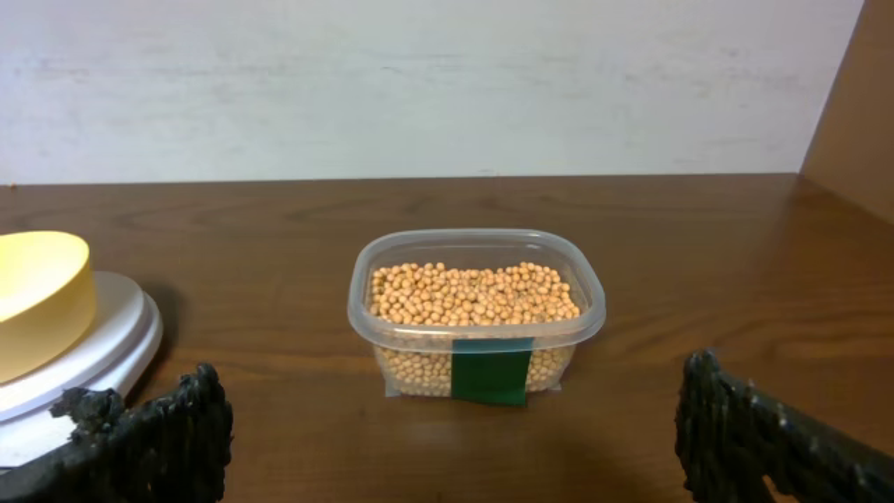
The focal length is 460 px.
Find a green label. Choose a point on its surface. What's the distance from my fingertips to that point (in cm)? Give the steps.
Where the fingertips would meet: at (441, 415), depth ≈ 9.5 cm
Green label: at (489, 372), depth ≈ 27.0 cm
Ahead = object depth - fingertip depth = 27.0 - 9.5 = 17.5 cm
Right of the fingertips ≈ 2.8 cm
Down from the fingertips ≈ 3.9 cm
Distance = √(ahead² + right² + down²) = √(17.5² + 2.8² + 3.9²) = 18.1 cm
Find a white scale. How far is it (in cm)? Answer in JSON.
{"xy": [104, 363], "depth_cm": 28.2}
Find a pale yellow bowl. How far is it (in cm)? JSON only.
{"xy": [32, 260], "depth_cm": 31.3}
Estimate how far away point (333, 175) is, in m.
0.612
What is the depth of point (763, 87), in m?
0.587
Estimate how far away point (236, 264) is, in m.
0.437
